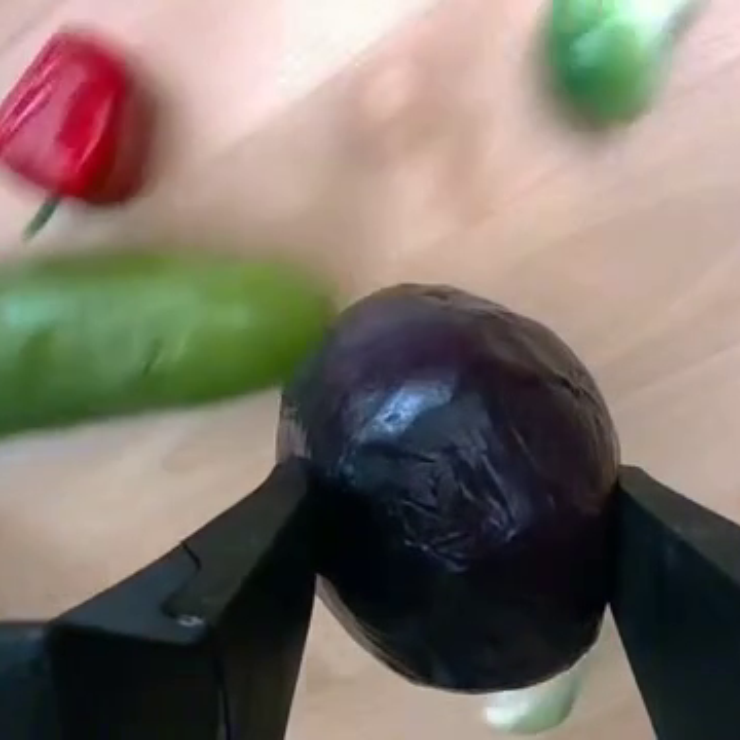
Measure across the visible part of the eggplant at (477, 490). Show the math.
Real size ~ 4.1 cm
Edge pixels: (311, 478), (610, 501)
Size in the image = sqrt((610 - 311)**2 + (501 - 478)**2) = 300 px
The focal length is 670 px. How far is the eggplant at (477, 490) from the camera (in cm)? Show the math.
Distance = focal length * real size / size in the image = 670 * 4.1 / 300 = 9.2 cm
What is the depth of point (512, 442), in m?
0.086
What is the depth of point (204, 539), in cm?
7.5
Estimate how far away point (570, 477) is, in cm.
8.7
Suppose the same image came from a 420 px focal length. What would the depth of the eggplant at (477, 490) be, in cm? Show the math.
Distance = focal length * real size / size in the image = 420 * 4.1 / 300 = 5.7 cm
